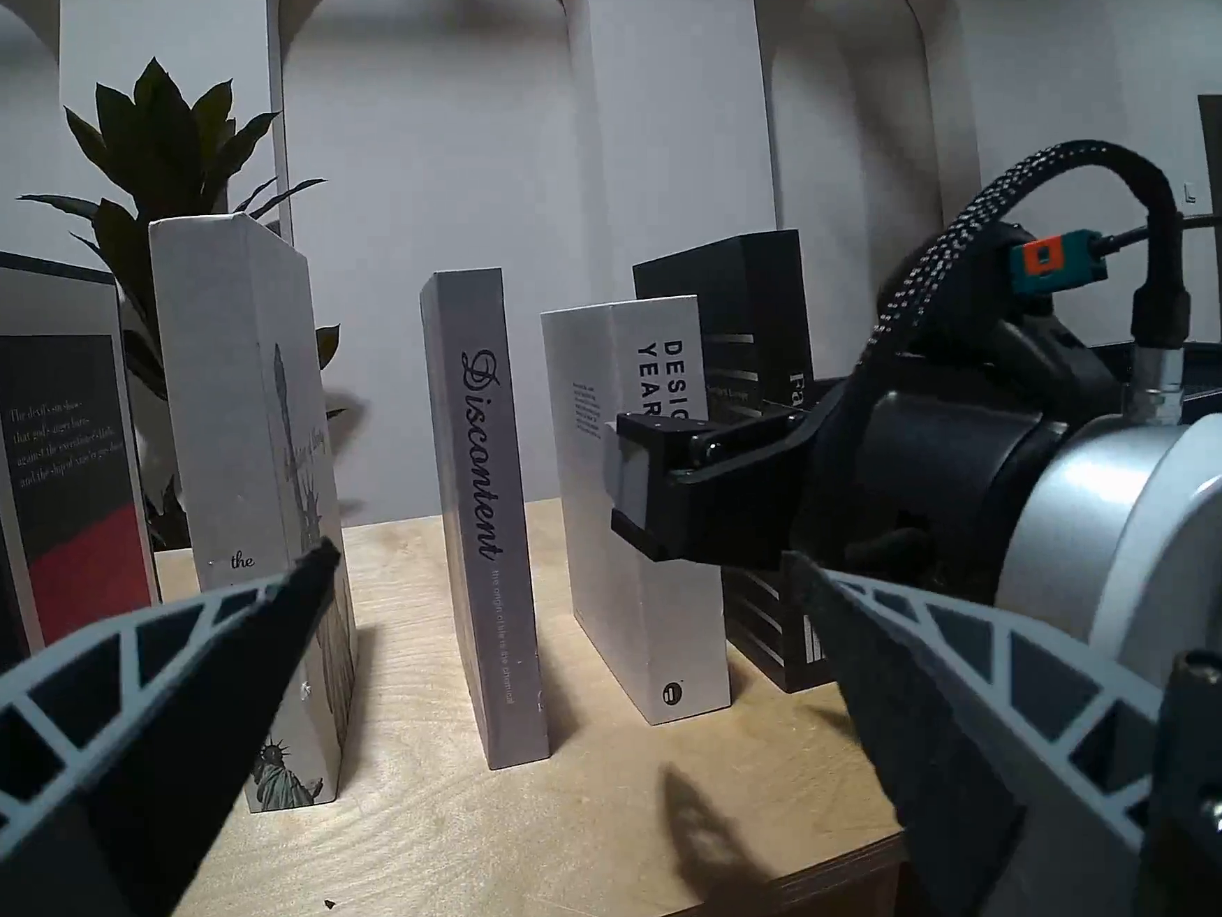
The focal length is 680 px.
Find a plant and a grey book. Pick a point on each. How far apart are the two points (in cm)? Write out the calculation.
Plant: at (172, 154), depth: about 120.0 cm
Grey book: at (463, 303), depth: about 29.8 cm
Difference across the image: about 80.8 cm
Depth difference = 120.0 - 29.8 = 90.2 cm
Total distance = sqrt(difference across the image^2 + depth difference^2) = sqrt(80.8^2 + 90.2^2) = 121.1 cm
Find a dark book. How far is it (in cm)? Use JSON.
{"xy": [22, 486], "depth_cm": 27.7}
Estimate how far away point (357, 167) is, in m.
1.748
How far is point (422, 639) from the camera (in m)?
0.472
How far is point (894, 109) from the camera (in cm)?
217.8
